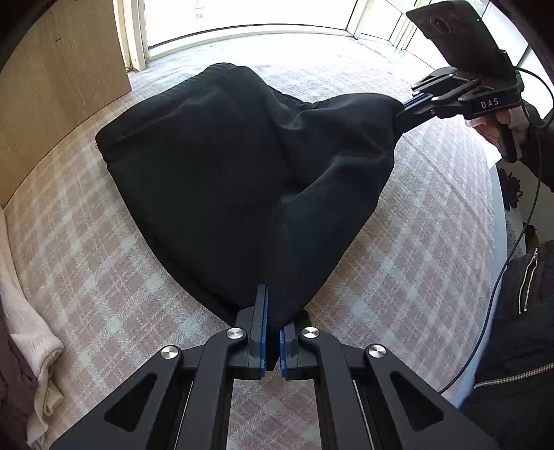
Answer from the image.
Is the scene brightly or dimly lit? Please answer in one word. Brightly
Is the point at 407,207 or is the point at 216,162 the farther one from the camera? The point at 407,207
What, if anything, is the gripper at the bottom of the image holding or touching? A piece of black fabric
which one closer to camera, the pink plaid cover near 416,260 or the black garment near 225,166? The black garment
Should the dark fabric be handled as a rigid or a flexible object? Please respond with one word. Flexible
